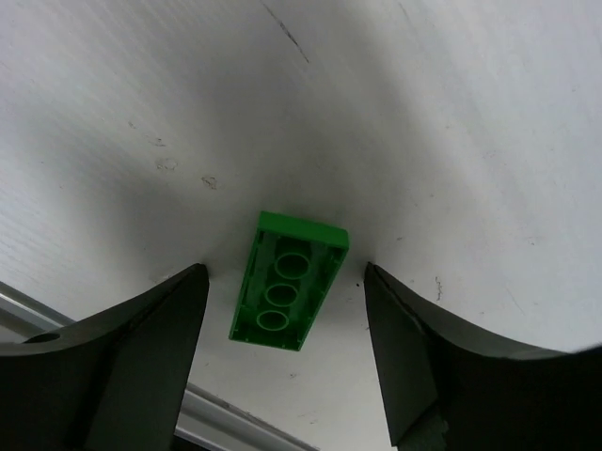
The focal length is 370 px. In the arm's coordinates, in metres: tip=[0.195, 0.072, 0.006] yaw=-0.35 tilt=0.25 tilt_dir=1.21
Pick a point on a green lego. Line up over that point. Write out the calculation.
Green lego: at (297, 254)
Going straight down, the gripper lands at: (285, 271)
Error right in the picture ≈ 0.005 m
Error up in the picture ≈ 0.019 m
Picture right, in the arm's axes = (cos(yaw), sin(yaw)) = (cos(-0.35), sin(-0.35)) = (0.939, -0.343)
Picture up, in the arm's axes = (-sin(yaw), cos(yaw)) = (0.343, 0.939)
Move = error right × picture right + error up × picture up = 0.005 × (0.939, -0.343) + 0.019 × (0.343, 0.939) = (0.011, 0.016) m
Target = tip + move = (0.195, 0.072) + (0.011, 0.016) = (0.206, 0.088) m
Length of the move = √(0.011² + 0.016²) = 0.019 m
Lined up before moving (within 0.02 m)? 0.019 < 0.02, so yes
